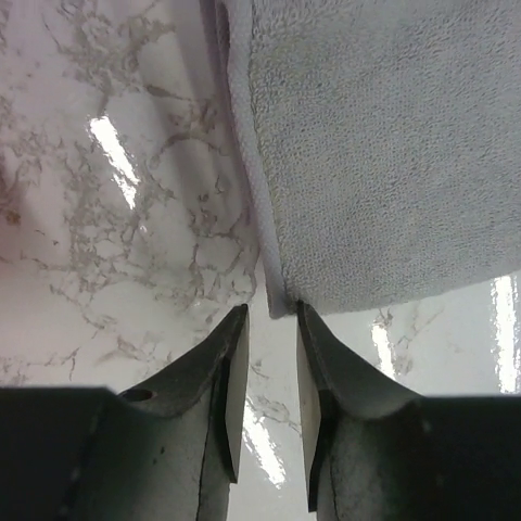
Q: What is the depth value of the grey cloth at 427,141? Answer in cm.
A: 15.6
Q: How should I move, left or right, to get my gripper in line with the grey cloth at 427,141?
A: right
